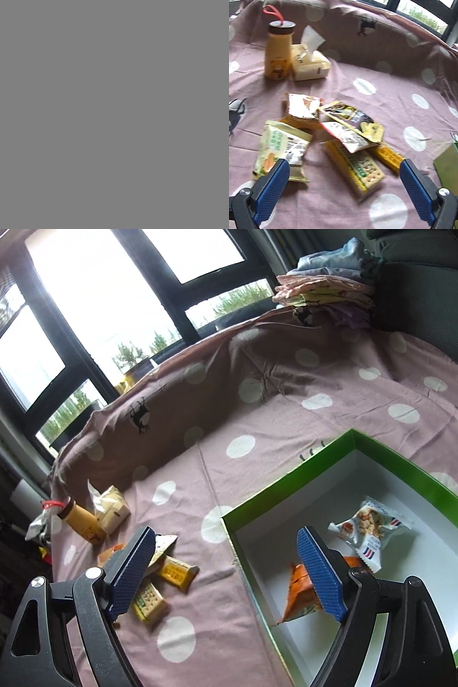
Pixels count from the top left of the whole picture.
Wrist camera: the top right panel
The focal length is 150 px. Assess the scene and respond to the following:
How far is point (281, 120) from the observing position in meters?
0.243

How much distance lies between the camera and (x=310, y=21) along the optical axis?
45.5 cm

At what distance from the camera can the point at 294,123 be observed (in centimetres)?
24.9

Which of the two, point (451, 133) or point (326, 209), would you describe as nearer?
point (326, 209)

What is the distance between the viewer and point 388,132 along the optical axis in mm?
319

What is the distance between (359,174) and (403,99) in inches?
11.70

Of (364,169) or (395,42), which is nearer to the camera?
(364,169)

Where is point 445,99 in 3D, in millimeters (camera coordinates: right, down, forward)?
(432, -66, 535)

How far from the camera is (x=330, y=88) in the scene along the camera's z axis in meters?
0.370

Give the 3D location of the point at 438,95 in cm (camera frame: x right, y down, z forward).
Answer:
(39.6, -8.4, 53.7)

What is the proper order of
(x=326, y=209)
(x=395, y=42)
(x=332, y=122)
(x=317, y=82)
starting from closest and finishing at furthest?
(x=326, y=209) → (x=332, y=122) → (x=317, y=82) → (x=395, y=42)

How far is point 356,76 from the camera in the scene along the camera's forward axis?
0.446 meters

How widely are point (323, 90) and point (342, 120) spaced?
12.3cm

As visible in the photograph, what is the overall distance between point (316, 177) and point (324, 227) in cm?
7.9

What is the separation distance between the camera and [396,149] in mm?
293

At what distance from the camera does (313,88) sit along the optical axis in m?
0.352

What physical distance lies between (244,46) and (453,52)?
2.981ft

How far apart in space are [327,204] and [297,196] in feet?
0.145

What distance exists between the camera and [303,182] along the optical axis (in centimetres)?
19.6

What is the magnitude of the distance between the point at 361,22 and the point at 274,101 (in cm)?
41.8

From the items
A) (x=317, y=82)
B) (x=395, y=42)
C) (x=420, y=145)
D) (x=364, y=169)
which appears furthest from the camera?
(x=395, y=42)

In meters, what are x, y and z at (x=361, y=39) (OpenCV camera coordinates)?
(0.066, -0.277, 0.506)

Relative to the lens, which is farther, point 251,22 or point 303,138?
point 251,22
